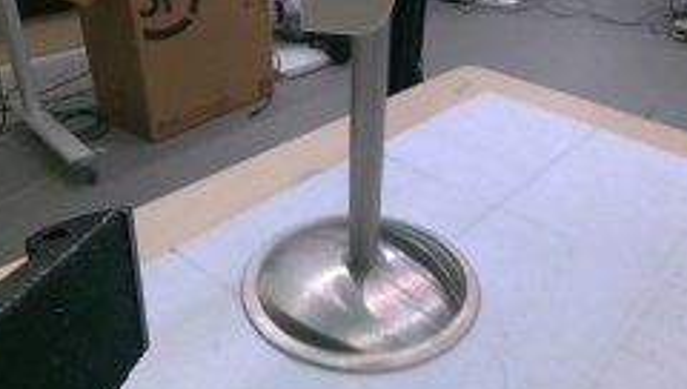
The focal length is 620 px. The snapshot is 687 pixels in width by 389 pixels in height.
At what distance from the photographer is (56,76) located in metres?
2.360

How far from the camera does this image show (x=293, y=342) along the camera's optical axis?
1.154ft

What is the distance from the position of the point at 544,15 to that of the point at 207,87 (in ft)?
6.529

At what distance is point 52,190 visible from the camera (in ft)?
5.527

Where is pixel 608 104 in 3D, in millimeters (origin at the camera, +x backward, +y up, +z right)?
(-2234, 332, 975)

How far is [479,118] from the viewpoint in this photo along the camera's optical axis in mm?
620

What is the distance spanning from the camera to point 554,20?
3095mm

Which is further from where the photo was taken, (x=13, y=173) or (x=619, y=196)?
(x=13, y=173)

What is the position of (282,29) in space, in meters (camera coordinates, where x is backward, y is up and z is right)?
(-2.579, 0.676, -0.249)

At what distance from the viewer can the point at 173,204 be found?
0.496 meters

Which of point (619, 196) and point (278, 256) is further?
point (619, 196)

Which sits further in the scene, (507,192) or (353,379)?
(507,192)

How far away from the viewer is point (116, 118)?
78.98 inches

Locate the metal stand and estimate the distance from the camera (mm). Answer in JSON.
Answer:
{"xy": [365, 144], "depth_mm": 343}

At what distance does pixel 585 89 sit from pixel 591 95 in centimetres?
4.6

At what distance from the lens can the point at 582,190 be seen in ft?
1.656

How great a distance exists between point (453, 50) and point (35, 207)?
5.850ft

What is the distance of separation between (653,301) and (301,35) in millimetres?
2329
